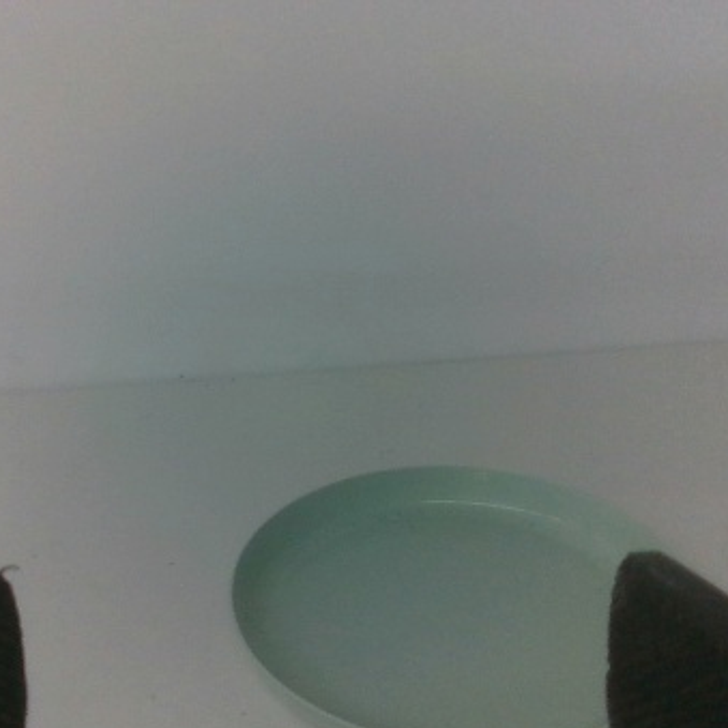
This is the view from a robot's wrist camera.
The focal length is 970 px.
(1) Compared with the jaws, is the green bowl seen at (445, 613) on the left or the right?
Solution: right
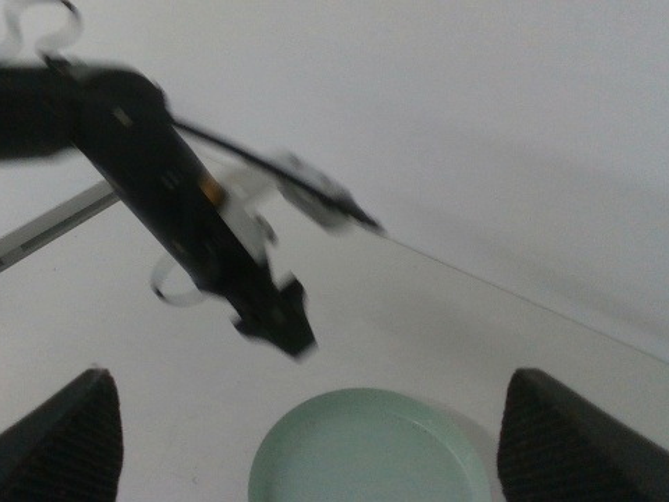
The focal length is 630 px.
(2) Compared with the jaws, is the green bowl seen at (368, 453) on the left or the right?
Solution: right
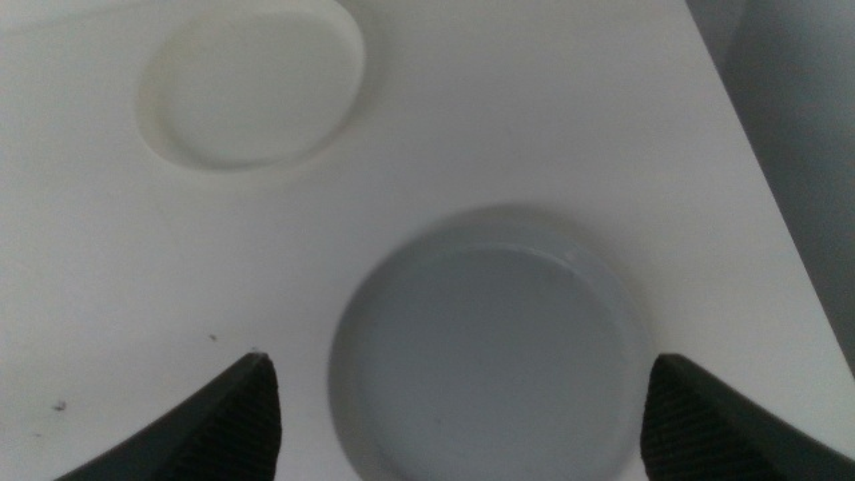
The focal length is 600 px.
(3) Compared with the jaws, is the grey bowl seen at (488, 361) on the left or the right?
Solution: right
